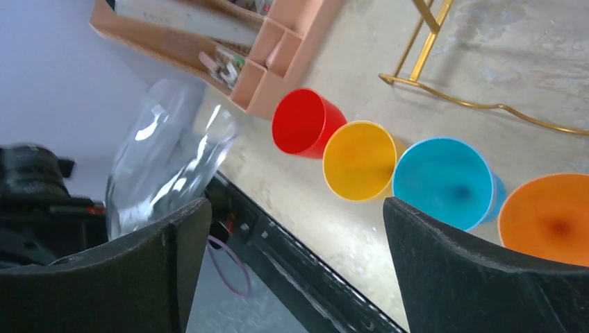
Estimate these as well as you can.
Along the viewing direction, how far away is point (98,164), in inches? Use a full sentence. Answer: In this image, the depth of point (98,164) is roughly 28.9in.
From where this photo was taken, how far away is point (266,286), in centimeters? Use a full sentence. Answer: Point (266,286) lies at roughly 57.5cm from the camera.
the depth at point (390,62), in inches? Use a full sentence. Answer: From the viewpoint of this photo, point (390,62) is 18.8in away.
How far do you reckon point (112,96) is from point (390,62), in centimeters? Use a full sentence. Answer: The 3D distance between point (112,96) and point (390,62) comes to 61.3cm.
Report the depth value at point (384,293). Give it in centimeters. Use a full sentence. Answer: Seen from the camera, point (384,293) lies at a depth of 44.0cm.
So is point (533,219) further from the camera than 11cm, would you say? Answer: Yes.
